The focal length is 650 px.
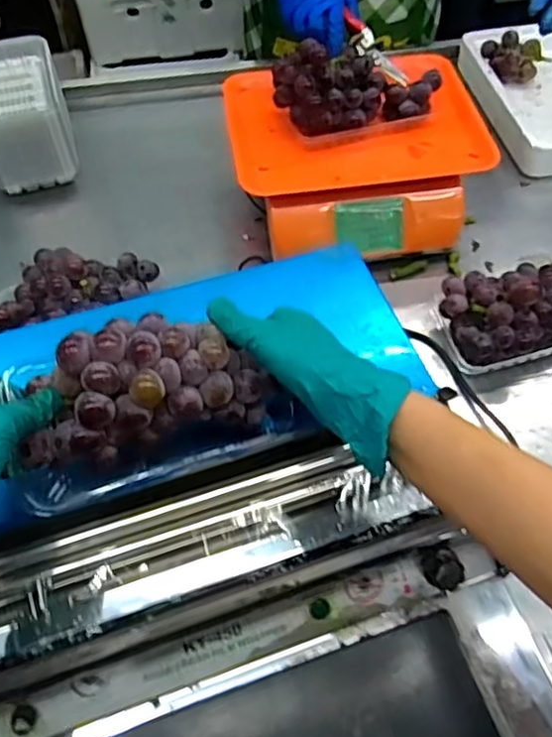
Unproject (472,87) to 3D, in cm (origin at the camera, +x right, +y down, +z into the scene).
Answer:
(31.8, -45.4, 103.3)

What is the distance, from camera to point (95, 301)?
71.3 centimetres

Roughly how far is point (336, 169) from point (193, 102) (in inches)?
17.12

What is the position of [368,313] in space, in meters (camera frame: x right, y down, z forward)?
(0.079, -0.047, 0.556)

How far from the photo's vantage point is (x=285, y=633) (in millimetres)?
458

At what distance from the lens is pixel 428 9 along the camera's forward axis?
111.0 cm

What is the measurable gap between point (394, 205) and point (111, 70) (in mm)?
1232

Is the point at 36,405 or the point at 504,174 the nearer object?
the point at 36,405

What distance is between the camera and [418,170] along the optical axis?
2.477ft

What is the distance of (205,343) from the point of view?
1.400 ft

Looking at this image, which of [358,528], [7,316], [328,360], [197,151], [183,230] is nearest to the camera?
[328,360]

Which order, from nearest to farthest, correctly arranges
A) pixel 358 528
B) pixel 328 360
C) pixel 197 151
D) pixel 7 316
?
pixel 328 360
pixel 358 528
pixel 7 316
pixel 197 151

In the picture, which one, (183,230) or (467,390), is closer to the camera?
(467,390)

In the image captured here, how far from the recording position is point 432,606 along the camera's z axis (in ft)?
1.542

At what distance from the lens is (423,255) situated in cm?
83.0

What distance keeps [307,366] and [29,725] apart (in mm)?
285

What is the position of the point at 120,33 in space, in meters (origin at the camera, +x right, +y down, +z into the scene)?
(-0.396, -0.852, 1.622)

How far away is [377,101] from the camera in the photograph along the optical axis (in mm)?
759

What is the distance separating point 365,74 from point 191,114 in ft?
1.324

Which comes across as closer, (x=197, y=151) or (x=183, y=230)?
(x=183, y=230)

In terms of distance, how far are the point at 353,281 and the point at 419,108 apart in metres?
0.333

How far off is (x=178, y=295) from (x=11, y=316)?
7.36 inches

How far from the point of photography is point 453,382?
74.4 cm
